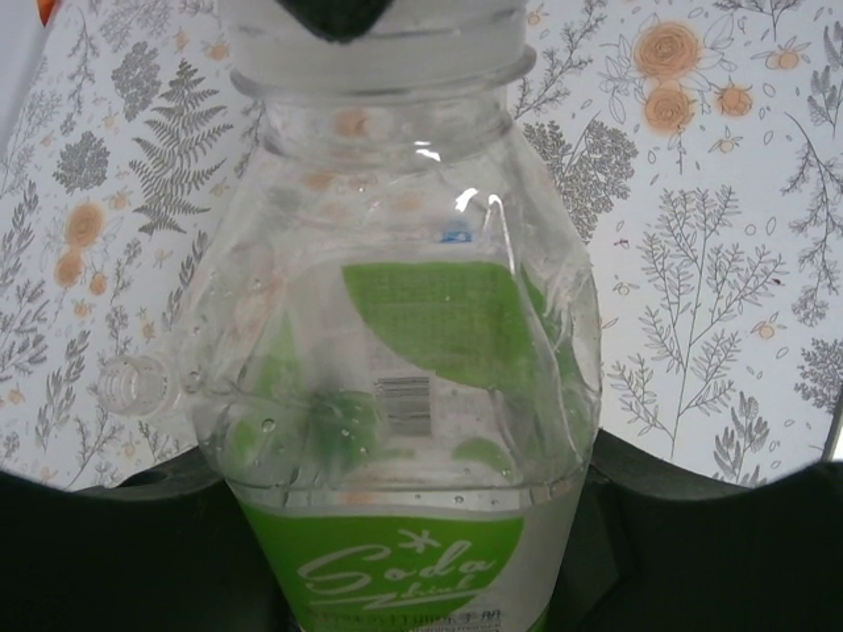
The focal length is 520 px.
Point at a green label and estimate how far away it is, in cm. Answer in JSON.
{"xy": [356, 573], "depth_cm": 7.5}
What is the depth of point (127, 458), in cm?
41.2
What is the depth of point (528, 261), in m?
0.346
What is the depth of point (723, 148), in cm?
32.1
